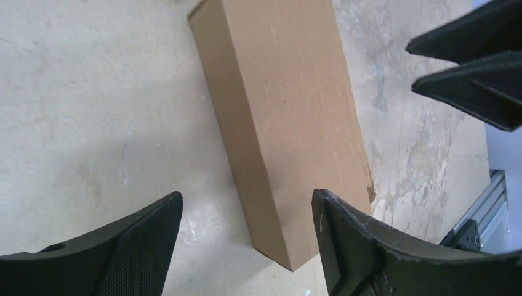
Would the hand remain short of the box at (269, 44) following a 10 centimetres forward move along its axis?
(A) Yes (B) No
(B)
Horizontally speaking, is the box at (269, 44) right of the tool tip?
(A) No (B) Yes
(B)
